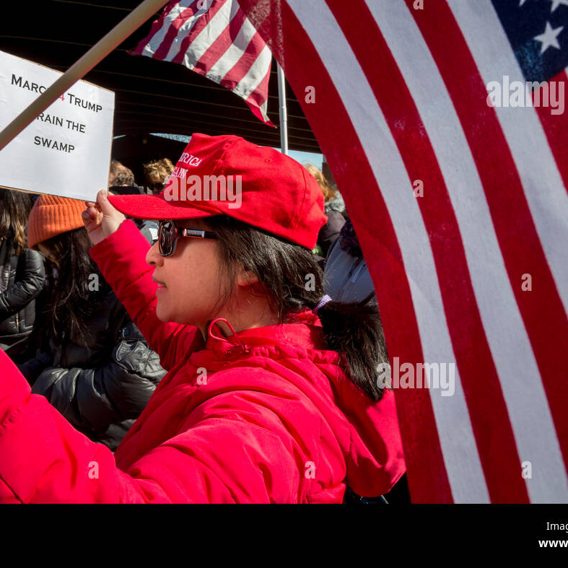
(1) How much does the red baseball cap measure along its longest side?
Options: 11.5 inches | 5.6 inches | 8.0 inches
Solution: 11.5 inches
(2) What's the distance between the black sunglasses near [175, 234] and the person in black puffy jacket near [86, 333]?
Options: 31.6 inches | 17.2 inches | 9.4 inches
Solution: 31.6 inches
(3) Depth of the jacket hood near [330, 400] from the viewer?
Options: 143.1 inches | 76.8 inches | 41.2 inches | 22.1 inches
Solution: 41.2 inches
